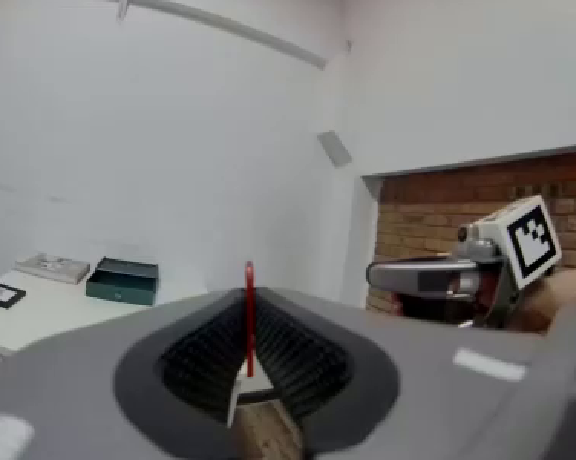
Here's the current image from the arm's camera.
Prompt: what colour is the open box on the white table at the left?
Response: it's dark green.

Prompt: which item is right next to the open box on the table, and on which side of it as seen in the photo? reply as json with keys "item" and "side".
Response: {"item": "flat pale grey box", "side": "left"}

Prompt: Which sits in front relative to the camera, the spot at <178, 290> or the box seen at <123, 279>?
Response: box seen at <123, 279>

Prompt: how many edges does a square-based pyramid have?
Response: eight

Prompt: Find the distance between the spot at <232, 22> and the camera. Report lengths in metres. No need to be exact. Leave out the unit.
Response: 0.89

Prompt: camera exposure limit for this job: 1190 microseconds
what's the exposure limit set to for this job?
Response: 1190 microseconds

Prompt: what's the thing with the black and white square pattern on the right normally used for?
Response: visual tracking by a camera

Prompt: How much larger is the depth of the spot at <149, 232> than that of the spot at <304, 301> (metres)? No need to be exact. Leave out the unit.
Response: 0.78

